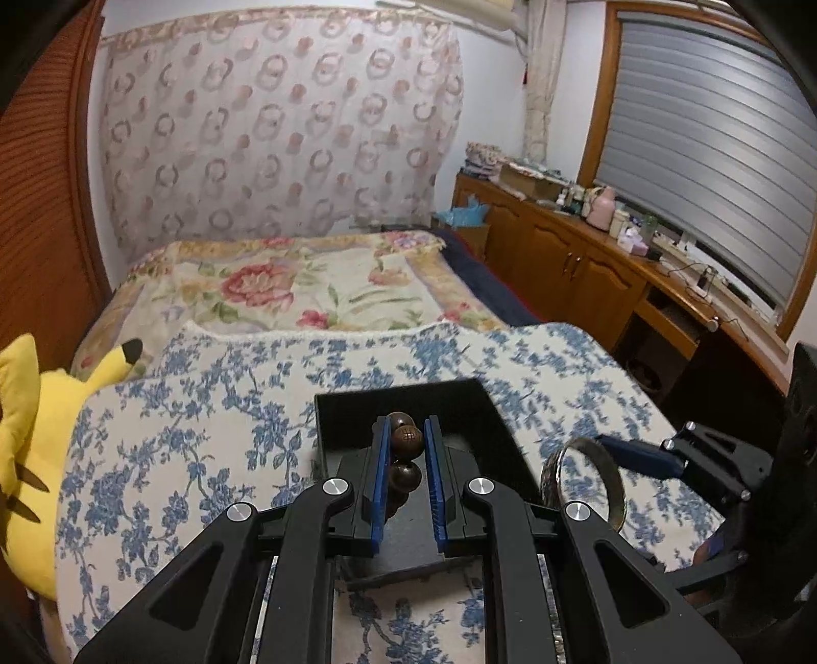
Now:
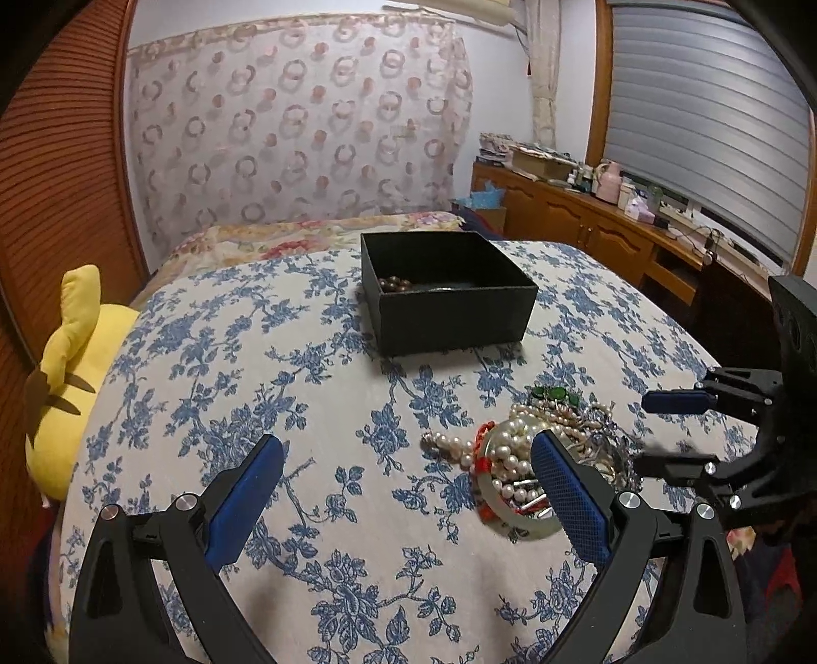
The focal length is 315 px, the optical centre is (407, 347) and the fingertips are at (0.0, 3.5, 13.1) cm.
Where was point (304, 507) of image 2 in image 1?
out of view
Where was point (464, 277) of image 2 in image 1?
[452, 425]
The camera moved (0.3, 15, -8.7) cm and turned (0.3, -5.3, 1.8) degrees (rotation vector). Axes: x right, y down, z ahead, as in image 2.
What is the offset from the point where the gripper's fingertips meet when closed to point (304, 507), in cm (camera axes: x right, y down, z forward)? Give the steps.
In image 1: out of view, so can't triangulate
Depth ≈ 14.7 cm
Right of the camera ≈ -5.6 cm
Down from the camera ≈ 8.6 cm
From the fingertips = (right, down, depth) − fingertips = (-5.6, 8.6, 14.7) − (0.0, 3.5, 13.1) = (-5.6, 5.1, 1.6) cm
Between the fingers? no
